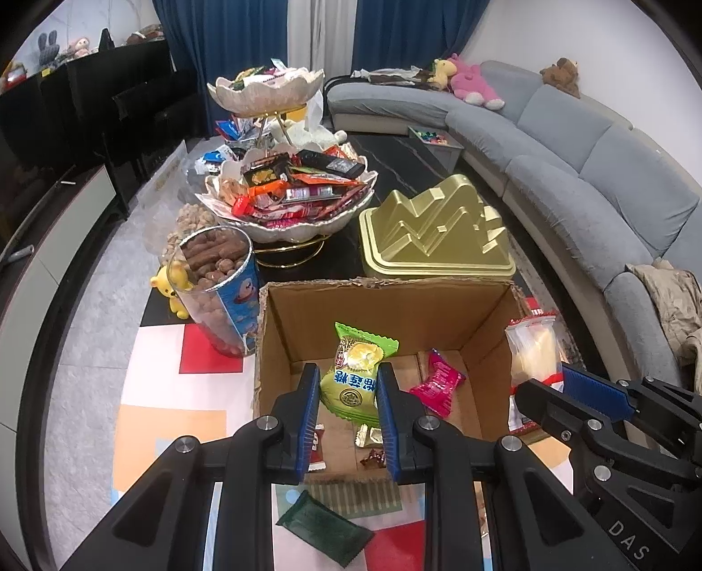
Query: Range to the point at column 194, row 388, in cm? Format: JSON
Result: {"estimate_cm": 29.7}
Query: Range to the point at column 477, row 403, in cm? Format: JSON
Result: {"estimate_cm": 29.5}
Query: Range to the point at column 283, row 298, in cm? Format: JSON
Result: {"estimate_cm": 22.5}
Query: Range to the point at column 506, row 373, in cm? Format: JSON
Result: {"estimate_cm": 24.6}
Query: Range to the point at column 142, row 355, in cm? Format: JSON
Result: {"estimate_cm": 31.5}
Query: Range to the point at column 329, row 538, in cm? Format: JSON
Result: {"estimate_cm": 19.2}
